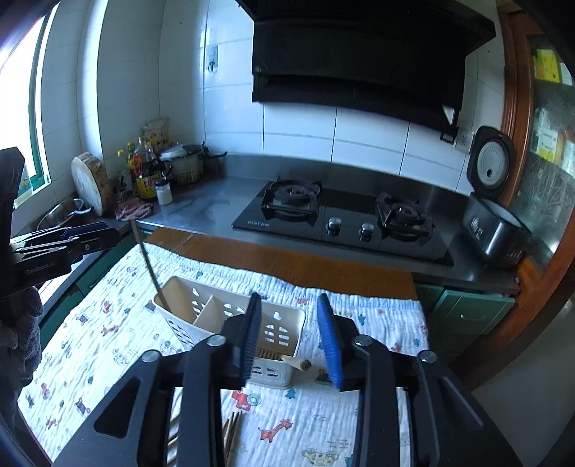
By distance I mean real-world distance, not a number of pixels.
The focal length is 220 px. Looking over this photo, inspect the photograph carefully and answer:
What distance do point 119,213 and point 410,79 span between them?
4.220 ft

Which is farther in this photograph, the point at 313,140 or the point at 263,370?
the point at 313,140

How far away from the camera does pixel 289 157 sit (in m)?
0.972

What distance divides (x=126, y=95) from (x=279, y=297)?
46.39 inches

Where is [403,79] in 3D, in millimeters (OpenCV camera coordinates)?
(449, -637, 585)

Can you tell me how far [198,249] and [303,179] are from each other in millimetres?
630

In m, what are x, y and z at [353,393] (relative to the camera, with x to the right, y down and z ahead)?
(0.105, 0.236, 0.281)

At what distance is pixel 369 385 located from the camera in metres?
0.055

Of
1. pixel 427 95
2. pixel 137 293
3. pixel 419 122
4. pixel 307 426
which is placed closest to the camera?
pixel 307 426

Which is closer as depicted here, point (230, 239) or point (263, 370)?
point (263, 370)

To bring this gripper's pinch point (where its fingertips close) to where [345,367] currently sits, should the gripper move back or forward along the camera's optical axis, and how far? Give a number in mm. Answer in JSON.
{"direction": "back", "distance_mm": 59}

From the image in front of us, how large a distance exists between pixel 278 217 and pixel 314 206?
0.132 metres

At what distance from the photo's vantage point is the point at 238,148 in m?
1.022

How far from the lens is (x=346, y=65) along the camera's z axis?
2.017 feet

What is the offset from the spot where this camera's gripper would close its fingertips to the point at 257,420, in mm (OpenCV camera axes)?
(-43, 218, 116)

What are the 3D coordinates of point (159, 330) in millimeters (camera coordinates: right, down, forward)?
(-248, 167, 357)

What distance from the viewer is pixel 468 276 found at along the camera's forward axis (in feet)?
1.748

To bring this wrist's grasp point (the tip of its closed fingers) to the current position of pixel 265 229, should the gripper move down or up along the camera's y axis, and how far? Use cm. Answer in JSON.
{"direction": "up", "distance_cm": 8.4}

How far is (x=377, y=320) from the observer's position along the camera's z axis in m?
0.404

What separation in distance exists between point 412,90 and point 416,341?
33.87 inches

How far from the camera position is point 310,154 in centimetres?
96.2

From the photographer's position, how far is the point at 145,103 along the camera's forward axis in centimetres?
83.6

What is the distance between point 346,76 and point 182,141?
914mm

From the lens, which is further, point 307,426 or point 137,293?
point 137,293

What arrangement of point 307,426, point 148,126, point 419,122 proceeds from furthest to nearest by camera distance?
point 148,126
point 419,122
point 307,426

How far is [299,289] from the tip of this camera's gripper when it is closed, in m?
0.344

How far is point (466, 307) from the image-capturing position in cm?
53.5
